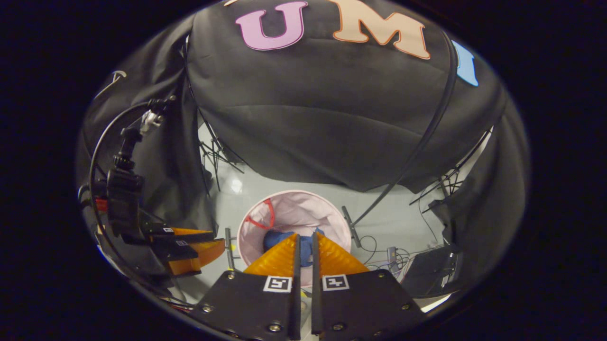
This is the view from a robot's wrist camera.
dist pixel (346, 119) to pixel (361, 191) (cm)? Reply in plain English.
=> A string stretched from pixel (346, 119) to pixel (361, 191) would measure 67.5 centimetres.
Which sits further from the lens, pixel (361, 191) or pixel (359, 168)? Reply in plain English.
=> Of pixel (359, 168) and pixel (361, 191), the one sitting further away is pixel (361, 191).
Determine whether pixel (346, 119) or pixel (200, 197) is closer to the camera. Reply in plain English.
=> Comparing how far pixel (346, 119) and pixel (200, 197) are from the camera, the nearer is pixel (346, 119).
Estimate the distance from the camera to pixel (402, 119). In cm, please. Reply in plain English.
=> The camera sees pixel (402, 119) at a depth of 47.5 centimetres.
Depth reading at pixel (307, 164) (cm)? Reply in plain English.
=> The z-distance from the camera to pixel (307, 164) is 81.8 centimetres.
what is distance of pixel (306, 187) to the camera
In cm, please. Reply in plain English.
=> The image puts pixel (306, 187) at a depth of 102.6 centimetres.
